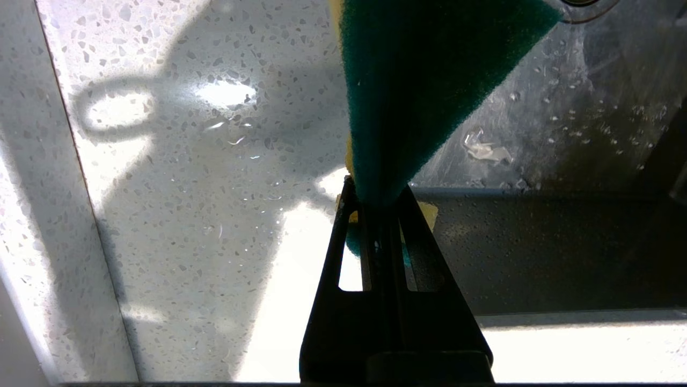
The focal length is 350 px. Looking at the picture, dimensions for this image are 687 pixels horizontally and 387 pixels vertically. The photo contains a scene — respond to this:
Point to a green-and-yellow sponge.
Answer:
(424, 86)

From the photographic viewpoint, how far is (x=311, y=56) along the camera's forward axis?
0.168 meters

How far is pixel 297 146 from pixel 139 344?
0.176m

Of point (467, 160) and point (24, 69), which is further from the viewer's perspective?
point (467, 160)

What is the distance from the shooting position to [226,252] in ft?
0.689

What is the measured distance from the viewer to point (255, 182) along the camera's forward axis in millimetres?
192

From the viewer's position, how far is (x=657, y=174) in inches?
19.10

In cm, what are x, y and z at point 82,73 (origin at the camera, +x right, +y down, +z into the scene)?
(-12.2, -5.8, 16.0)

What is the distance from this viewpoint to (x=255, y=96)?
17.3cm

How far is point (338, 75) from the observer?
0.173 meters

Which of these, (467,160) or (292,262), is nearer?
(292,262)

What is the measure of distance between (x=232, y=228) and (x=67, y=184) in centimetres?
8.2

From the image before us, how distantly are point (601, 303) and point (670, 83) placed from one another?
0.334 m

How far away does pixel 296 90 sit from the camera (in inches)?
6.85

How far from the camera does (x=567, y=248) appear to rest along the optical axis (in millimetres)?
378

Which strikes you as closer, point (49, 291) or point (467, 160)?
point (49, 291)

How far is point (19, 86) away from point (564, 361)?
0.400 meters

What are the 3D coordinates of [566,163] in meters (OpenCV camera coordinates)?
(0.296, -0.046, 0.464)
